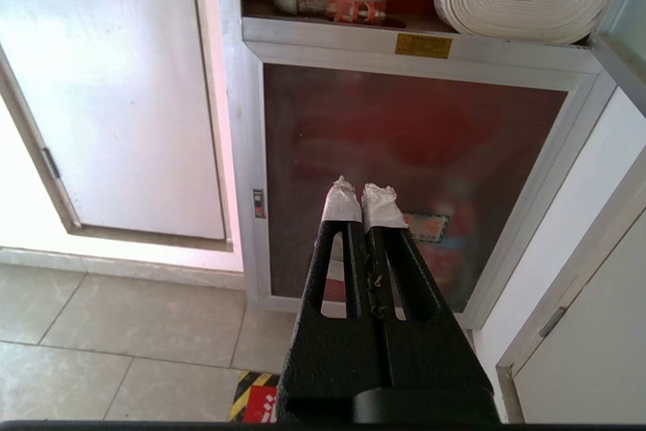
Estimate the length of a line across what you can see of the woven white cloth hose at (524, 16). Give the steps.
True size ≈ 26.0 cm
Edges: (439, 16), (596, 16)
Apparent size = 596 − 439 = 157 px
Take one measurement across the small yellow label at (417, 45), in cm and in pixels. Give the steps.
True size ≈ 9.3 cm
Edges: (396, 43), (449, 48)
Apparent size = √((449 − 396)² + (48 − 43)²) = 53 px
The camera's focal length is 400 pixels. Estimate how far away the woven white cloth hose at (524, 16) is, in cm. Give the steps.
Distance from the camera = focal length × true size ÷ apparent size = 400 × 26.0 ÷ 157 = 66.2 cm
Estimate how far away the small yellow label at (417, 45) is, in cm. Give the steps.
Distance from the camera = focal length × true size ÷ apparent size = 400 × 9.3 ÷ 53 = 70.2 cm
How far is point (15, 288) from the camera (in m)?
1.36
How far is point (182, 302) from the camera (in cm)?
139.3
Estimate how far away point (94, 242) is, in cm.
135.9
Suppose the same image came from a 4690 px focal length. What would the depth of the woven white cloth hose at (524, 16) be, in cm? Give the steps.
Distance from the camera = focal length × true size ÷ apparent size = 4690 × 26.0 ÷ 157 = 776.7 cm
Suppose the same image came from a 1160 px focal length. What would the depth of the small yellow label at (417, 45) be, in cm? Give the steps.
Distance from the camera = focal length × true size ÷ apparent size = 1160 × 9.3 ÷ 53 = 203.5 cm
